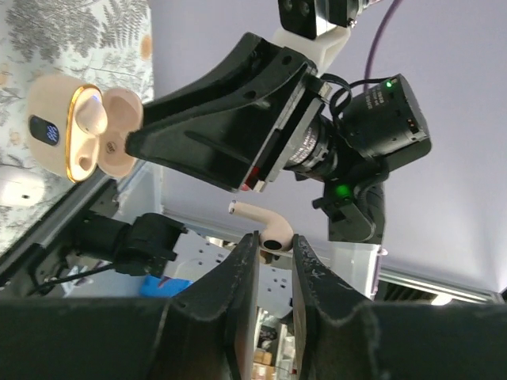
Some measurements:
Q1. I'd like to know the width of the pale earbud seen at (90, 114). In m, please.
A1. around 0.014 meters

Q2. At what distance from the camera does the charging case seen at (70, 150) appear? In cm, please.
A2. around 16.9 centimeters

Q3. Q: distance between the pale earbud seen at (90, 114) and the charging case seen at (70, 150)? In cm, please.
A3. around 2.1 centimeters

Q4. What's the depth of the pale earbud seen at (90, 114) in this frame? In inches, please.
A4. around 6.5 inches

